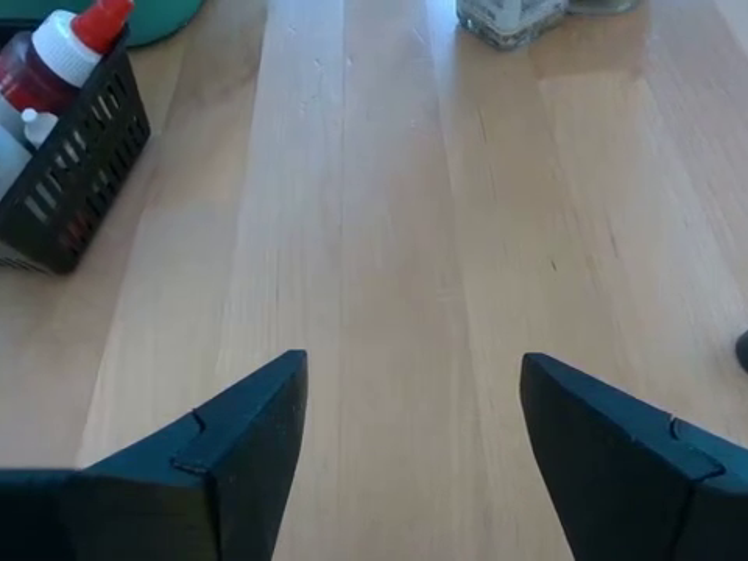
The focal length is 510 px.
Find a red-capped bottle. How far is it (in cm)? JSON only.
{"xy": [35, 78], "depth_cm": 20.2}
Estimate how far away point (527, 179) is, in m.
0.212
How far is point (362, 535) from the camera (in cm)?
15.2
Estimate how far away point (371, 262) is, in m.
0.201
